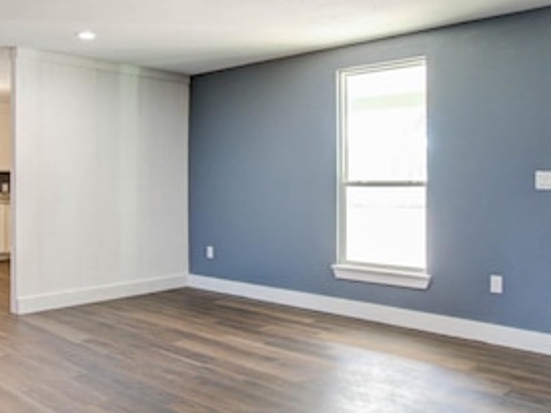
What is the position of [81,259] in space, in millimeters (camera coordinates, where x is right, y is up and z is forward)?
(-1885, -504, 5611)

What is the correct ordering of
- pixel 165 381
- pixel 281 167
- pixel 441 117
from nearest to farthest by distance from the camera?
pixel 165 381, pixel 441 117, pixel 281 167

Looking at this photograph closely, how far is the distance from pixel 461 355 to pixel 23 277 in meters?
3.72

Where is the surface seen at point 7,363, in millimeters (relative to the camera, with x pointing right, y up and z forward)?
(-1757, -1019, 3806)

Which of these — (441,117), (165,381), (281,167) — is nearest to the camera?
(165,381)

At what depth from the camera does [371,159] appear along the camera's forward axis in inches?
201

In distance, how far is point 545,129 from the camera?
4018 mm

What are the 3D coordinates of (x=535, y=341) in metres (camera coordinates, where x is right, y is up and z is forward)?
(1.77, -0.92, 4.10)

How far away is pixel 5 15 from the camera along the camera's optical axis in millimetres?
4017

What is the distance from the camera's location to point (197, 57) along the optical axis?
5501mm

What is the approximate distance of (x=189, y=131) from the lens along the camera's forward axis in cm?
653

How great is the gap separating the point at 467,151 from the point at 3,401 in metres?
3.49

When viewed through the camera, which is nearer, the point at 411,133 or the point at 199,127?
the point at 411,133

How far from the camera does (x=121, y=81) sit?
5.87 meters

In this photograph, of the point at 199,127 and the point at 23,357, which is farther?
the point at 199,127

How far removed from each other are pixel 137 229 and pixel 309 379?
3145mm

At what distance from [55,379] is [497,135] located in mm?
3390

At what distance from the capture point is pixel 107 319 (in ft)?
16.4

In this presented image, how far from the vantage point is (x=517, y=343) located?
4.17 metres

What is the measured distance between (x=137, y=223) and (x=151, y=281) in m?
0.64

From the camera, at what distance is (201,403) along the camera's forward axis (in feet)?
10.4

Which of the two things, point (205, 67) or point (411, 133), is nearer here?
point (411, 133)

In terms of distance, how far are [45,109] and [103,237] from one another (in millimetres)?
1365
